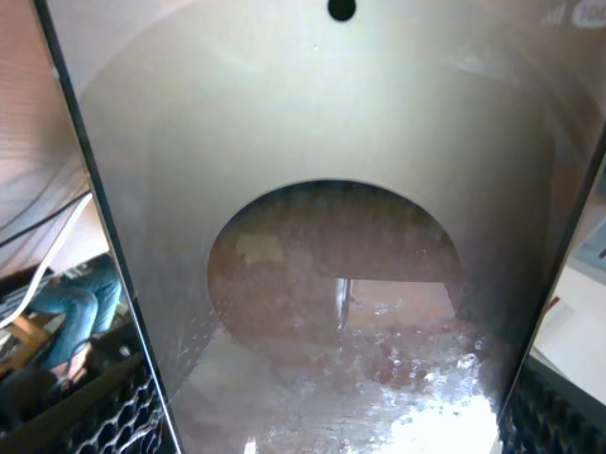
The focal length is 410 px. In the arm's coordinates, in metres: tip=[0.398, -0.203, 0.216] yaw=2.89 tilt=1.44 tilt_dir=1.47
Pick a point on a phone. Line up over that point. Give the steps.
Phone: at (344, 147)
Spot straight below the gripper: (330, 373)
Offset right in the picture ≈ 0.041 m
Offset up in the picture ≈ 0.016 m
Picture right, in the arm's axes = (cos(yaw), sin(yaw)) = (cos(2.89), sin(2.89)) = (-0.969, 0.249)
Picture up, in the arm's axes = (-sin(yaw), cos(yaw)) = (-0.249, -0.969)
Move = offset right × picture right + offset up × picture up = 0.041 × (-0.969, 0.249) + 0.016 × (-0.249, -0.969) = (-0.044, -0.005) m
Target = tip + move = (0.398, -0.203) + (-0.044, -0.005) = (0.354, -0.208) m
Distance to move = √((-0.044)² + (-0.005)²) = 0.044 m
Lined up before the move (within 0.02 m)? 0.044 ≥ 0.02, so no
